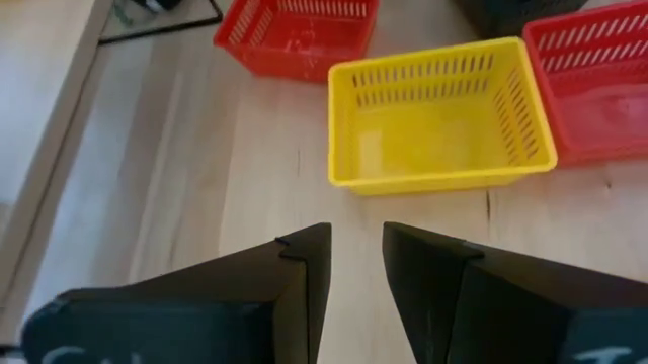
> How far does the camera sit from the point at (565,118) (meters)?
0.284 meters, roughly.
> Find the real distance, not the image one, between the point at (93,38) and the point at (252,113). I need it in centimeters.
Estimated: 15.7 centimeters.
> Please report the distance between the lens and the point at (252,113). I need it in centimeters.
About 36.5 centimeters from the camera.
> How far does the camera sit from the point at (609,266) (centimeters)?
Maybe 23.3 centimeters.
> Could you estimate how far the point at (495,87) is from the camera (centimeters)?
Roughly 28.6 centimeters from the viewpoint.
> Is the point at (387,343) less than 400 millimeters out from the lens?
Yes.
